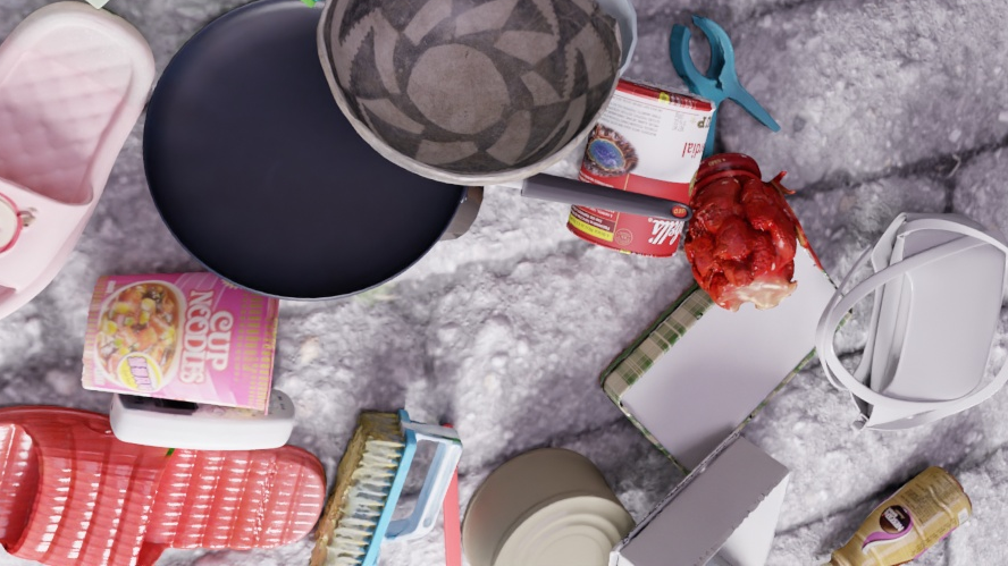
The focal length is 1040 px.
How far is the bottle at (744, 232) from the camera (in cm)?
79.7
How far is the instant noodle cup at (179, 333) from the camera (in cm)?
66.4
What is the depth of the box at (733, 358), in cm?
86.8
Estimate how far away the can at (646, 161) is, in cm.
77.0
